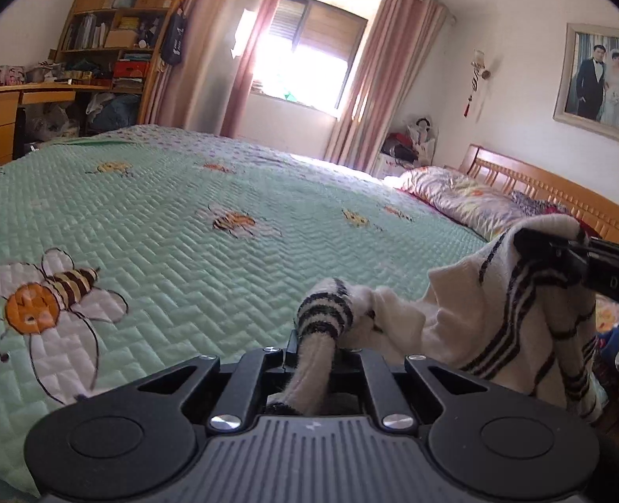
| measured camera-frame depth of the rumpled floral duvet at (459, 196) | 1364 mm |
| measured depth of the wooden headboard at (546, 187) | 1280 mm |
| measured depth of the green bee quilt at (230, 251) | 362 mm |
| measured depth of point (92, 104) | 1531 mm |
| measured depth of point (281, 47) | 2590 mm |
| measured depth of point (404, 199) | 1433 mm |
